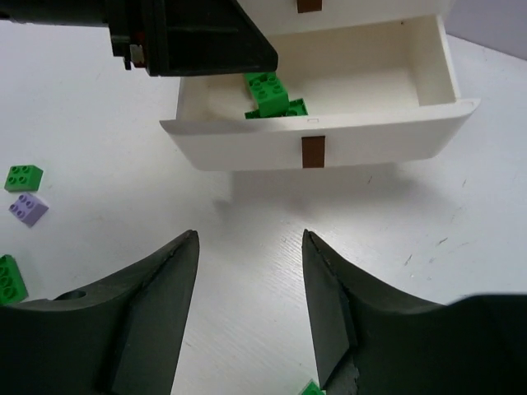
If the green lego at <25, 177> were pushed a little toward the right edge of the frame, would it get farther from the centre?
no

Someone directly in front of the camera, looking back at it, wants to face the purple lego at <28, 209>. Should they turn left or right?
right

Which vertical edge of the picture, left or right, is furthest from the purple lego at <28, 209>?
right

